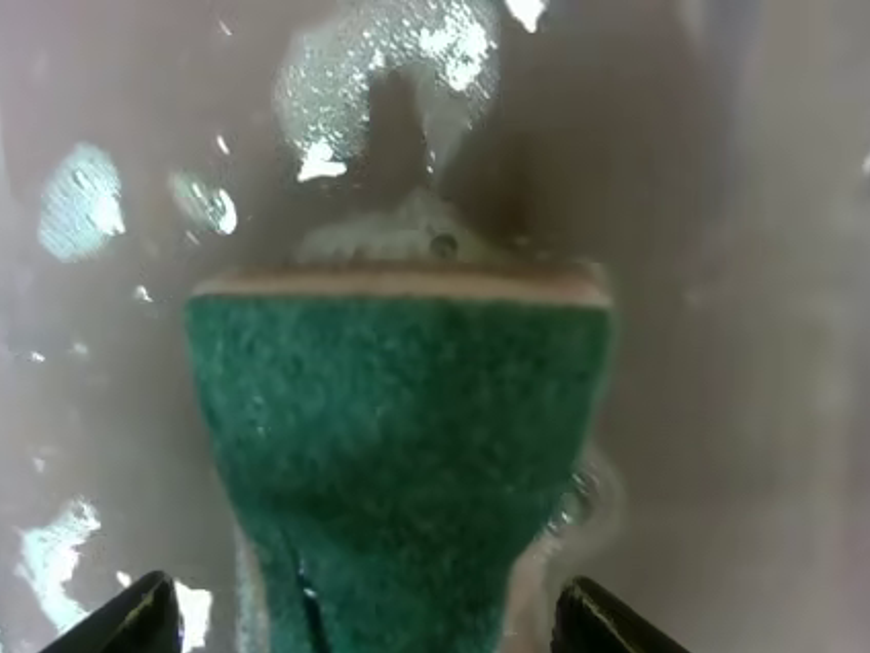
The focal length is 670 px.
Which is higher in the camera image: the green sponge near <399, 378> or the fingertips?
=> the green sponge near <399, 378>
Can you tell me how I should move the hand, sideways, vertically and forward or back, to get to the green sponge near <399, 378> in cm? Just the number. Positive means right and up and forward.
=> (0.4, 4.0, -0.7)
